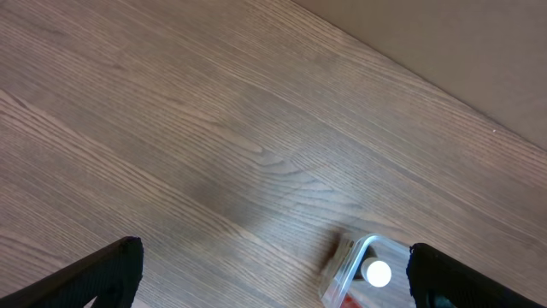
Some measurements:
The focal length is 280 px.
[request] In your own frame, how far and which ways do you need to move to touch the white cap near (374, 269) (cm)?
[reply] Right by 11.7 cm, down by 19.1 cm and forward by 16.2 cm.
